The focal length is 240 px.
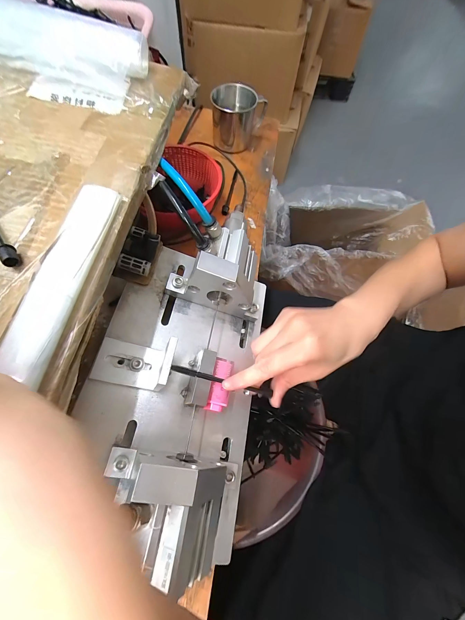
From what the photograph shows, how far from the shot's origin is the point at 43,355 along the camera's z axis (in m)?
0.131

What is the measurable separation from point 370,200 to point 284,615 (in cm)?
98.3

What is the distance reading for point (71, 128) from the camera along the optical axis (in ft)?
0.708

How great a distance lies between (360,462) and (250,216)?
1.322ft

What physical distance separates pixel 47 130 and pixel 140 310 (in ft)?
0.562

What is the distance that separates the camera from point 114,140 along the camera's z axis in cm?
21.5

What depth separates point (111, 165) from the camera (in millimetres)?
202

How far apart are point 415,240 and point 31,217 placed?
3.155ft

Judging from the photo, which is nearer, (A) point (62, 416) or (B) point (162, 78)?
(A) point (62, 416)

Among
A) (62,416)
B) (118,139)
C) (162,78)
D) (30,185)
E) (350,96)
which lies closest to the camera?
(62,416)

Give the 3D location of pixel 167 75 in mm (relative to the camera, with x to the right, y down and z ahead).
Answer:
(-68, -244, 260)

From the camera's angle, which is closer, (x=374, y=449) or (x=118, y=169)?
(x=118, y=169)

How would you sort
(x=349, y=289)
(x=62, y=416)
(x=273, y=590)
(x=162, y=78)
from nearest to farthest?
(x=62, y=416), (x=162, y=78), (x=273, y=590), (x=349, y=289)

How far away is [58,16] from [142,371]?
1.115 feet

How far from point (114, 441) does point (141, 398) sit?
3.8 centimetres

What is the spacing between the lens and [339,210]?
81.4cm

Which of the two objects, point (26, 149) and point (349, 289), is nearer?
point (26, 149)

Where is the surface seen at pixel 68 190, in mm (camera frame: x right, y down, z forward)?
(-125, -91, 188)

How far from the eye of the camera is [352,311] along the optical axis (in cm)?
23.9

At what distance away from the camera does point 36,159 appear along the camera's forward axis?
0.199 m

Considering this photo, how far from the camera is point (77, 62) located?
236 mm

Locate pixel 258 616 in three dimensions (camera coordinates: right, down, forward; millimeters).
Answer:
(33, 388, 299)

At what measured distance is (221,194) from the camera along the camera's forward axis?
15.40 inches
